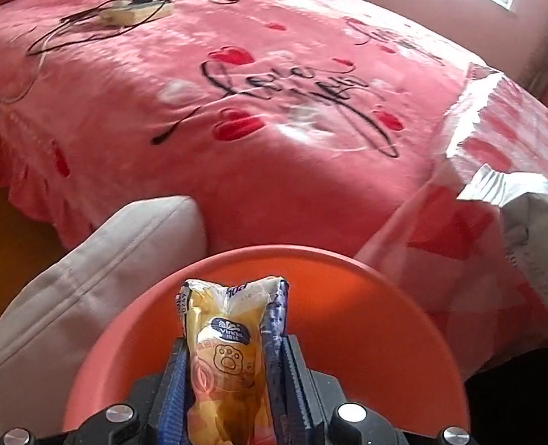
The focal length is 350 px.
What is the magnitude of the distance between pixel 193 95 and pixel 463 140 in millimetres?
295

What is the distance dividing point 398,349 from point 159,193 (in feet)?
0.900

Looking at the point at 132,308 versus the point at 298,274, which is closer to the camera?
the point at 132,308

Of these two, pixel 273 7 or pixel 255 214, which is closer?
pixel 255 214

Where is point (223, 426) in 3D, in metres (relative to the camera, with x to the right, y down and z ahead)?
(-0.015, 0.063, 0.094)

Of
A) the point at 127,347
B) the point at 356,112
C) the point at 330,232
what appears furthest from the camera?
the point at 356,112

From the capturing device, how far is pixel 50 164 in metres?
0.460

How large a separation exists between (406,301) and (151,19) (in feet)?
2.398

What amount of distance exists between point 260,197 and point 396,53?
0.664 m

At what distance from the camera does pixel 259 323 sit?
0.121m

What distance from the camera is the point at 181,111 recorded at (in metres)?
0.366

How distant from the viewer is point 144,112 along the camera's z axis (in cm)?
37.2

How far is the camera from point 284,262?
215mm

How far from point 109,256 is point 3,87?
52.3cm

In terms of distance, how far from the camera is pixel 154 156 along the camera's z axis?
355mm

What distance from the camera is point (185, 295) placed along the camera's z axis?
12.4 cm

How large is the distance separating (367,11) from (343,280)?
142.5cm

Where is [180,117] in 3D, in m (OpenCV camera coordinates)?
(-0.099, -0.117, 0.361)

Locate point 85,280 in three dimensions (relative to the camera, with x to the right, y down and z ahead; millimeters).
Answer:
(-127, 37, 210)

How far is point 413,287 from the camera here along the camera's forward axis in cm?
25.6

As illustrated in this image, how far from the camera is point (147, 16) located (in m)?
0.620

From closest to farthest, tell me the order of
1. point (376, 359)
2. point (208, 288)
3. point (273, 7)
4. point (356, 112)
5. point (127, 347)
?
point (208, 288), point (127, 347), point (376, 359), point (356, 112), point (273, 7)

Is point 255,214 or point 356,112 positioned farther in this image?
point 356,112
